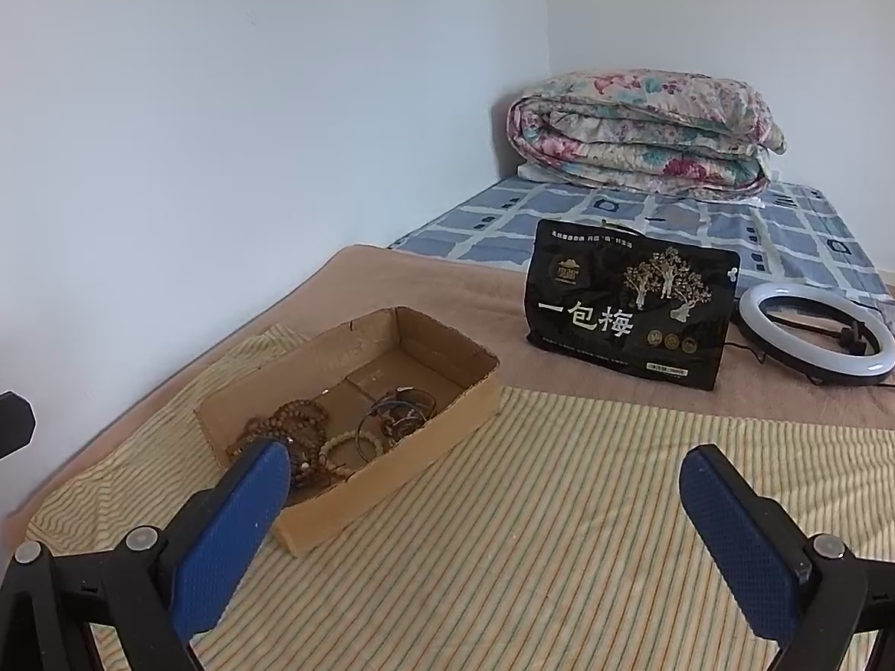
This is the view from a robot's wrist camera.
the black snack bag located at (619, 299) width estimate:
15.1 cm
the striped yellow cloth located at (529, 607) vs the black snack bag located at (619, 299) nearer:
the striped yellow cloth
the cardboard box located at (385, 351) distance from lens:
54.2 cm
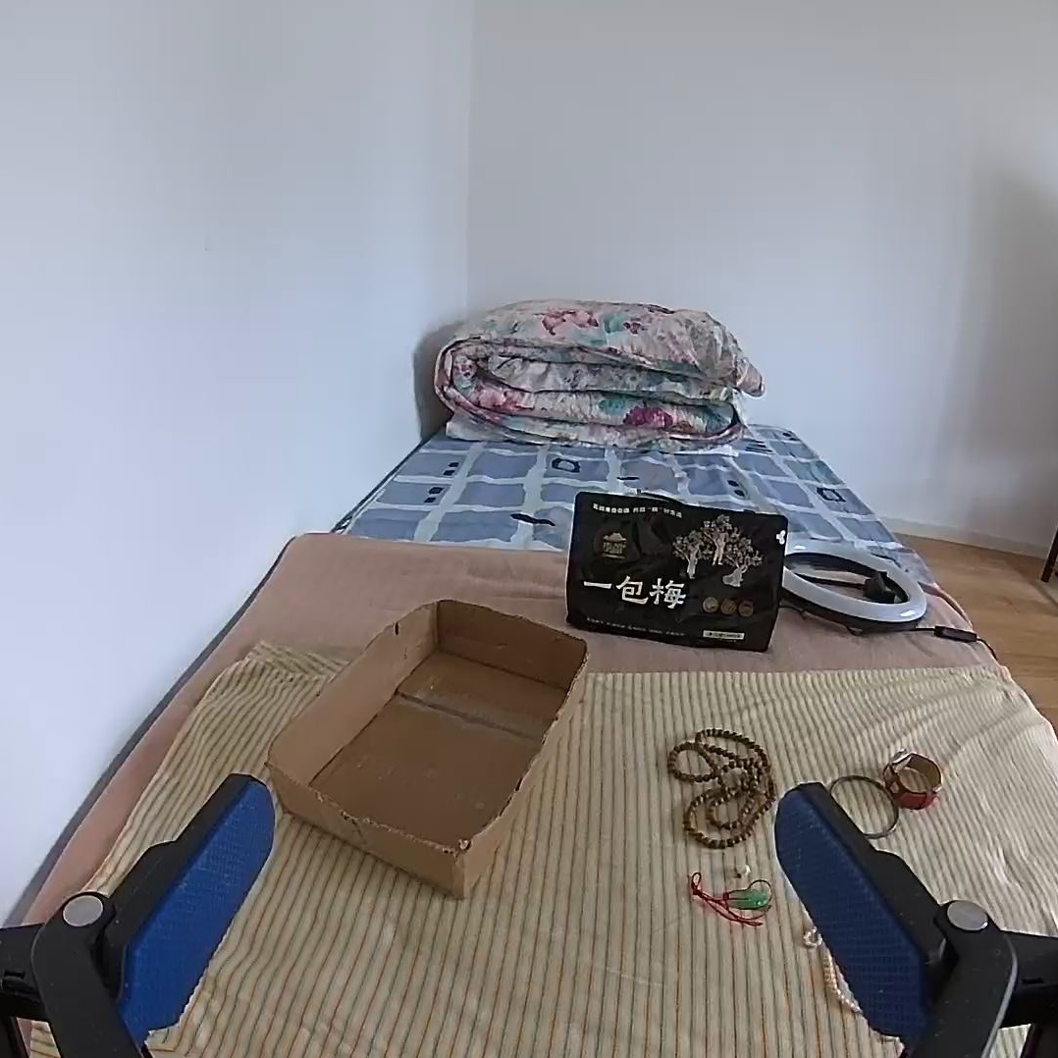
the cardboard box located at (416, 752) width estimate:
18.1 cm
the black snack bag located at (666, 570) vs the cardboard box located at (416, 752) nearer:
the cardboard box
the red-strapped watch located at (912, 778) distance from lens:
45.0 cm
